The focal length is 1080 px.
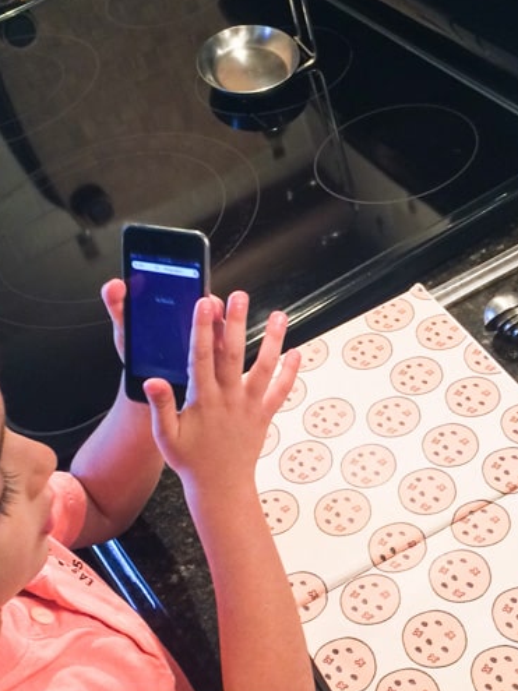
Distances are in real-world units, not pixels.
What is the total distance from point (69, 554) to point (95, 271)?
14.9 inches

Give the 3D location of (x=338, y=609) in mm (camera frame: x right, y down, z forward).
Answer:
(55, 183, 733)

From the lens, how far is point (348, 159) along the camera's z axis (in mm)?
1127

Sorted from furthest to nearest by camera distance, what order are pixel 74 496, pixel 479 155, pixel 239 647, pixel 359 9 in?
pixel 359 9 → pixel 479 155 → pixel 74 496 → pixel 239 647

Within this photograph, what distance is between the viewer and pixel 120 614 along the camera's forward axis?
0.76m

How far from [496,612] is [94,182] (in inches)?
28.5

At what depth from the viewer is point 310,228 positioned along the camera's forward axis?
41.4 inches

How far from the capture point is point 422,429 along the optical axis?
0.83m

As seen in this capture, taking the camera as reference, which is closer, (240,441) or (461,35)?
(240,441)

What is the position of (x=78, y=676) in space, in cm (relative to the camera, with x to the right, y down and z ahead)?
(-11, 21, 69)

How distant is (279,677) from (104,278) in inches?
21.3

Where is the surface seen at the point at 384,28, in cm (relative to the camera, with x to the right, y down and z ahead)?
(15, -37, 128)

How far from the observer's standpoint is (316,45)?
130 cm

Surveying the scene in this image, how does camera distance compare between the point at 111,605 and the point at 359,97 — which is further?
the point at 359,97

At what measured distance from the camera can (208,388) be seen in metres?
0.69

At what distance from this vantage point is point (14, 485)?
63cm

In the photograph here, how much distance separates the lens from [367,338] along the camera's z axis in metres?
0.92

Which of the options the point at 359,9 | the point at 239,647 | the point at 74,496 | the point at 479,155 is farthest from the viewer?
the point at 359,9

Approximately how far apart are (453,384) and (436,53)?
1.64ft

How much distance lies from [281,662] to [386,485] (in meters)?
0.19

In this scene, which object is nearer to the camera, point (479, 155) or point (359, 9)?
point (479, 155)

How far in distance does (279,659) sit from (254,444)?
0.14 m

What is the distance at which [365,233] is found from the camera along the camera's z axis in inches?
40.2
